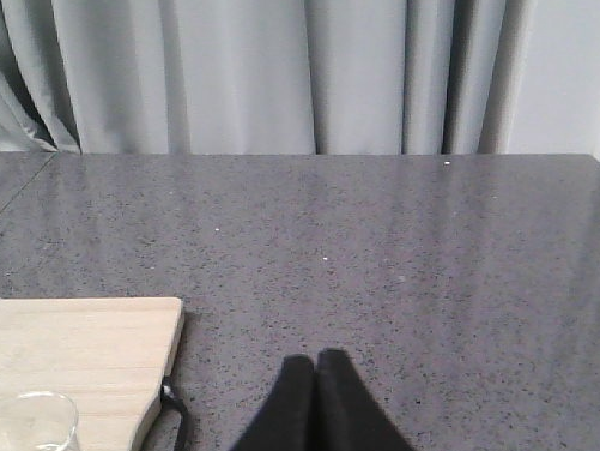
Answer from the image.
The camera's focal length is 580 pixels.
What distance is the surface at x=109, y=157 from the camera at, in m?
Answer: 0.731 m.
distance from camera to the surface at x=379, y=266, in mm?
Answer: The camera is 517 mm from the surface at x=379, y=266.
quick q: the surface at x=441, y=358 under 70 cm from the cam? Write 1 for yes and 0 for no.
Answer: 1
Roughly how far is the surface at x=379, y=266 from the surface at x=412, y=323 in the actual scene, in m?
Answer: Straight line: 0.081 m.
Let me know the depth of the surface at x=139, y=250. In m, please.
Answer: About 0.544 m from the camera.
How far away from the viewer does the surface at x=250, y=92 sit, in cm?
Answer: About 70.1 cm.
